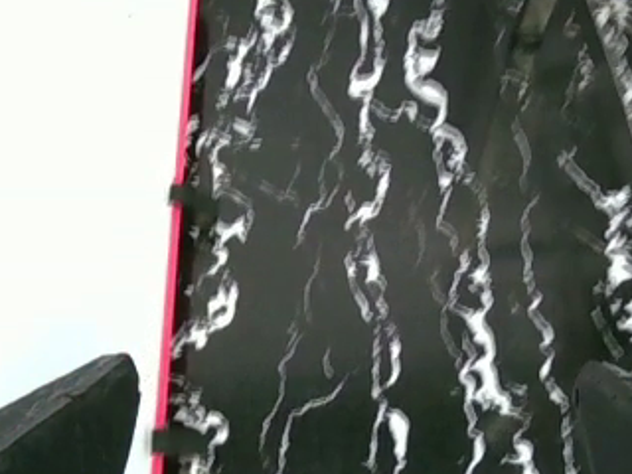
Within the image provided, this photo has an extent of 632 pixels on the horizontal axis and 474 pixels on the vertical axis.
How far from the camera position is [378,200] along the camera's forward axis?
487 millimetres

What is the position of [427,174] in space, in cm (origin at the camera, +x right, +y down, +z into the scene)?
(7.2, -4.0, 49.6)

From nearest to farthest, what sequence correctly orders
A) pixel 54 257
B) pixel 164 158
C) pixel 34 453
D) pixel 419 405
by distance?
pixel 34 453 → pixel 54 257 → pixel 419 405 → pixel 164 158

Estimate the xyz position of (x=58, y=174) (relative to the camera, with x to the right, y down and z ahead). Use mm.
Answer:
(-135, -32, 417)

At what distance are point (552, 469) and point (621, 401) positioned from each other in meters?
0.306

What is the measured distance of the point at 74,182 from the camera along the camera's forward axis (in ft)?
1.381

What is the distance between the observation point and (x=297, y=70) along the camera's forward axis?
0.538m

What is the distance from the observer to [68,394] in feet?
0.399

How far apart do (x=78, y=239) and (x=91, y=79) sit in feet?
0.333

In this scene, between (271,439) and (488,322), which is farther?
(488,322)

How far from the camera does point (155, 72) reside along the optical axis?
486mm

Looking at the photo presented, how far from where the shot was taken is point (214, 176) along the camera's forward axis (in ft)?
1.631

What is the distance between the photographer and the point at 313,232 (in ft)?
1.565

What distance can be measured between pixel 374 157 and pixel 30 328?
236 mm

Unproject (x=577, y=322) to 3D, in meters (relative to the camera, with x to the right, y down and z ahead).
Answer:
(0.155, 0.051, 0.445)

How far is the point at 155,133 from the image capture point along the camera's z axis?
1.534ft

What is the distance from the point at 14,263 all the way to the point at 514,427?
0.274 metres

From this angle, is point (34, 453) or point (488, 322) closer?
point (34, 453)

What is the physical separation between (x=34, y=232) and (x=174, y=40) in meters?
0.174

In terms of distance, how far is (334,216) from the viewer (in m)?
0.482

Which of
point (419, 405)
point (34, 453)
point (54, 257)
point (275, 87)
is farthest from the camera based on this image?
point (275, 87)

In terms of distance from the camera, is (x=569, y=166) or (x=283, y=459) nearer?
(x=283, y=459)

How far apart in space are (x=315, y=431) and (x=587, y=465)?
5.93 inches
